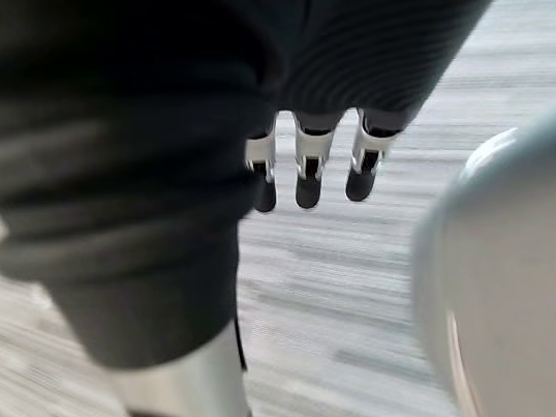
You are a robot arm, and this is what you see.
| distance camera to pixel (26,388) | 81.0 cm |
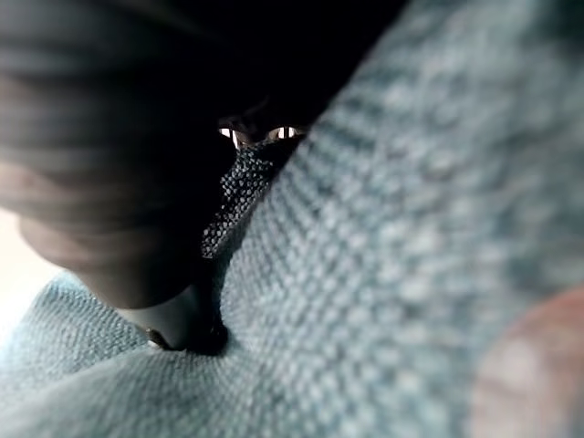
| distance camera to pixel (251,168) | 9.6 cm |
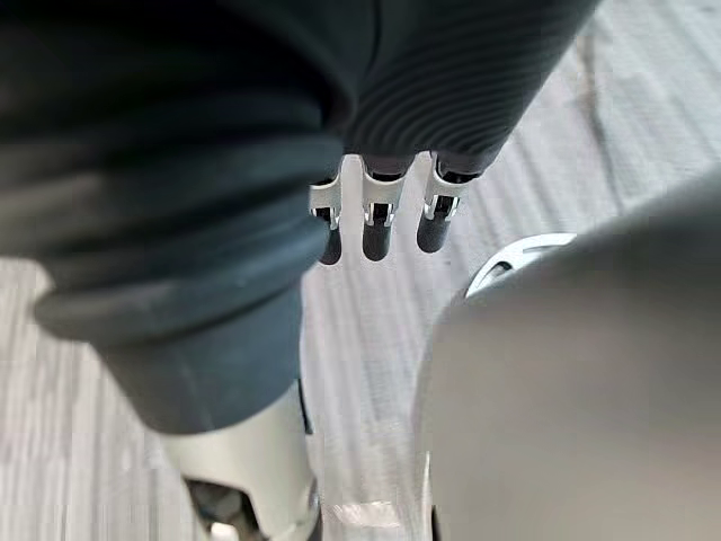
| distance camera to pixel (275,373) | 6.2 cm |
